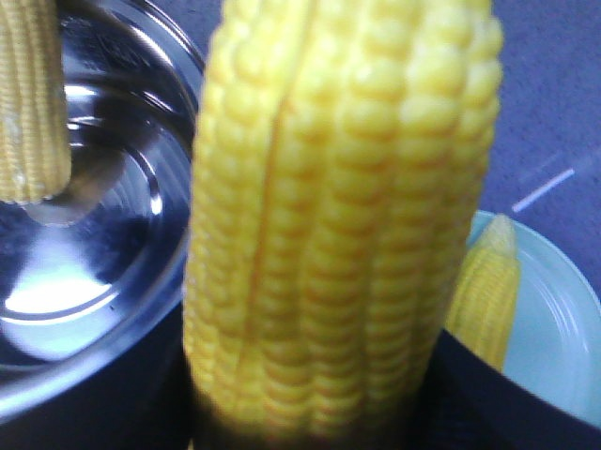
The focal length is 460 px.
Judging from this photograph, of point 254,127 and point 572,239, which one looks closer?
point 254,127

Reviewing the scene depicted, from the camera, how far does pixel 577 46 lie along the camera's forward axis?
41.0 cm

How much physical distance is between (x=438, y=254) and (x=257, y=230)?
0.029 metres

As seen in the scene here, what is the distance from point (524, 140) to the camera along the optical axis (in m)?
0.391

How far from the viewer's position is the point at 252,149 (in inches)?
2.50

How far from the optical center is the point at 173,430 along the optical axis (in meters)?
0.082

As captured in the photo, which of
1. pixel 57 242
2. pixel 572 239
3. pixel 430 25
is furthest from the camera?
pixel 572 239

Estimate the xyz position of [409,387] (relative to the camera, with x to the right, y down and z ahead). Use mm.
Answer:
(20, 32, 85)

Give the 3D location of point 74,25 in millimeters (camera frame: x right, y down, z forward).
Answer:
(-124, -102, 259)

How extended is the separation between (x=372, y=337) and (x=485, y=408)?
0.019 m

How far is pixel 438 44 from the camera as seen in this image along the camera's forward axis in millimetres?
60

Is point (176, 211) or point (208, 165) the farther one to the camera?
point (176, 211)

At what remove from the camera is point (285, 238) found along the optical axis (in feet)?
0.220

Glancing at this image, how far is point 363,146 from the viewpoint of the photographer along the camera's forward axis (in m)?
0.061

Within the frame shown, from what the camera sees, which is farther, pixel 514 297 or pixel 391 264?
pixel 514 297

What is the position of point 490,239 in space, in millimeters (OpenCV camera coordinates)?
(131, 21, 322)

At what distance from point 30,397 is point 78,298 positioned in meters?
0.117

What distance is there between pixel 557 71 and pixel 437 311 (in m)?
0.409

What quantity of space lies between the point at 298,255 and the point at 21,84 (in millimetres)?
226

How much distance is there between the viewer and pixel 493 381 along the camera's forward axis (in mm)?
76

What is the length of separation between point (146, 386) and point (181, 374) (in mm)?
12

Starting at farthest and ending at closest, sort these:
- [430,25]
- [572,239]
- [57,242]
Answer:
1. [572,239]
2. [57,242]
3. [430,25]

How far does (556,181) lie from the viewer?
379 mm
